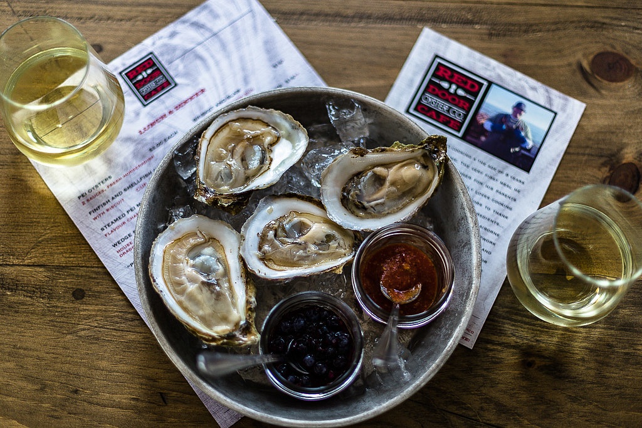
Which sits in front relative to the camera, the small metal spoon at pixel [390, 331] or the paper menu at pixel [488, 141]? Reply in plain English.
Of the small metal spoon at pixel [390, 331] and the paper menu at pixel [488, 141], the shallower in depth is the small metal spoon.
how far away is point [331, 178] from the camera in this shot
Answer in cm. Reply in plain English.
The distance from the camera to point [331, 178] is 50.5 centimeters.
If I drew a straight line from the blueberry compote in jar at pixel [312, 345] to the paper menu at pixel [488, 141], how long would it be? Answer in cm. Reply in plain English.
Measured in 3D, the distance from the blueberry compote in jar at pixel [312, 345] to the paper menu at pixel [488, 141] is 22.2 centimeters.
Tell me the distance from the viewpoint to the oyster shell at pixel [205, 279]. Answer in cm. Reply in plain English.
The camera is separated from the oyster shell at pixel [205, 279] by 49.3 centimeters.
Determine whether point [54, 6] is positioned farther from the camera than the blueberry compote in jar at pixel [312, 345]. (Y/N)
Y
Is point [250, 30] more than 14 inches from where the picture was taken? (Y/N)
Y
